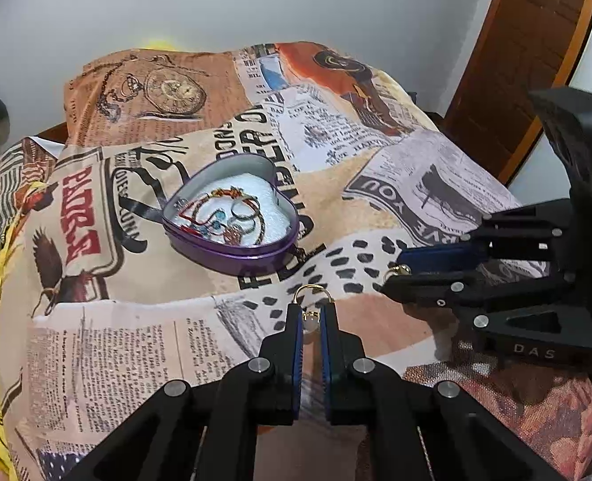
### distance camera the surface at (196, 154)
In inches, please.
10.1

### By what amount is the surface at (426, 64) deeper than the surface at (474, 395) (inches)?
55.3

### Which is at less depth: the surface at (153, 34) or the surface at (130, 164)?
surface at (130, 164)

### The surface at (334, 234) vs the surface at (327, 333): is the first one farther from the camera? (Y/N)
Y

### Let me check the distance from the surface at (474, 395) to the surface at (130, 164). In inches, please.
13.9

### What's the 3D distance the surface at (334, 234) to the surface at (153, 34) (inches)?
52.6

